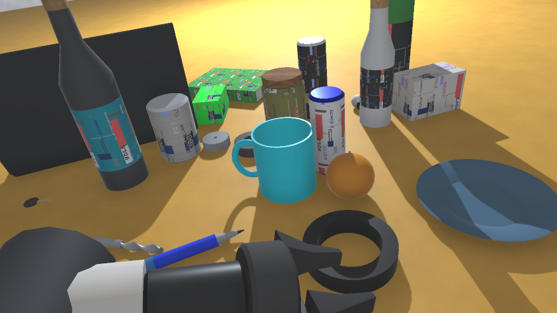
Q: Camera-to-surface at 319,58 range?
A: around 32 inches
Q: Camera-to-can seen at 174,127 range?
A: around 25 inches
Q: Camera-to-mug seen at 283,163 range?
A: around 19 inches
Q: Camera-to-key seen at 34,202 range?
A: around 24 inches
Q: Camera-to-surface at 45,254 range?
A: around 9 inches
